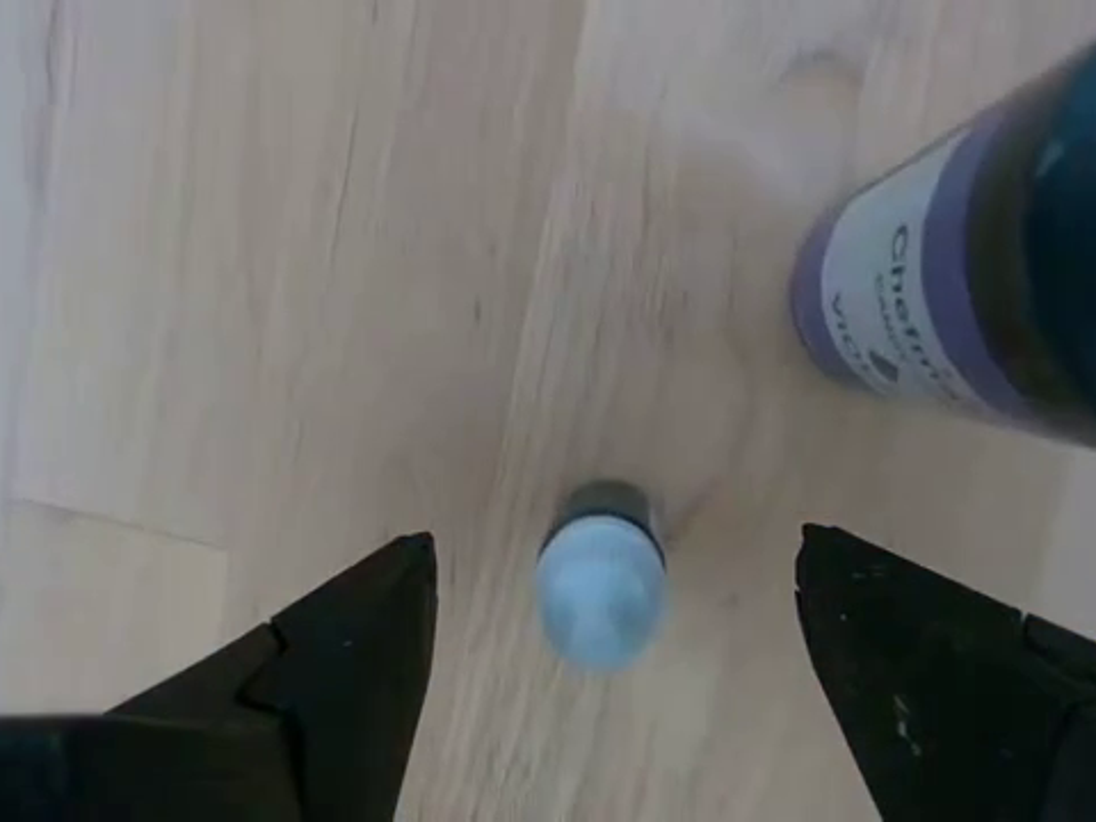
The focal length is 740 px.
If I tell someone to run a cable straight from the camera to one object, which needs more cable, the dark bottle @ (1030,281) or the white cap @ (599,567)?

The white cap.

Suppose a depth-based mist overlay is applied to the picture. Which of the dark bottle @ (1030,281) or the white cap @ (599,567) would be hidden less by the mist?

The dark bottle.

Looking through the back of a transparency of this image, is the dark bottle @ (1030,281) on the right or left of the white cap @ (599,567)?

Left.

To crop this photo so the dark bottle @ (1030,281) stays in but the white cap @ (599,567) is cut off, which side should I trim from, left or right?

Left.

